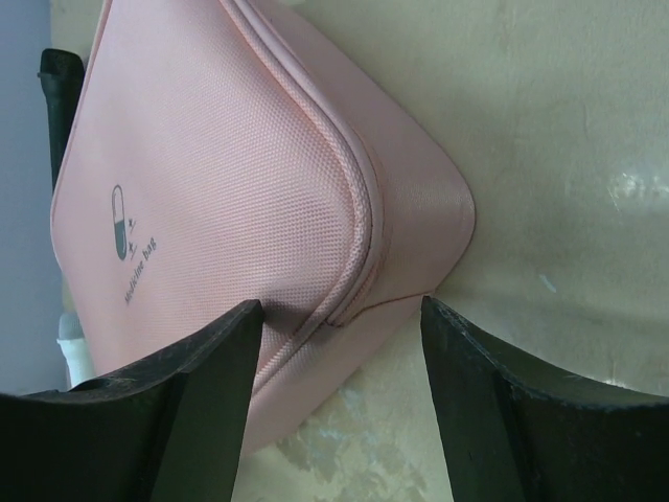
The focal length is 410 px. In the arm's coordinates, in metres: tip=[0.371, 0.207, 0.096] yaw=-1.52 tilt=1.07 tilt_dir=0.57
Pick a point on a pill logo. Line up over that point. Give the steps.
Pill logo: pixel (117, 194)
Spot straight below the gripper: (339, 307)
Error right in the image ≈ -0.151 m
Error up in the image ≈ 0.053 m
Image right, in the arm's axes = (cos(yaw), sin(yaw)) = (cos(-1.52), sin(-1.52)) = (0.051, -0.999)
Image up, in the arm's axes = (-sin(yaw), cos(yaw)) = (0.999, 0.051)
Move = error right × image right + error up × image up = -0.151 × (0.051, -0.999) + 0.053 × (0.999, 0.051) = (0.045, 0.154) m
New position = tip + move = (0.371, 0.207) + (0.045, 0.154) = (0.416, 0.361) m
Length of the move = √(0.045² + 0.154²) = 0.160 m
Lined up before the move (within 0.02 m)? 0.160 ≥ 0.02, so no
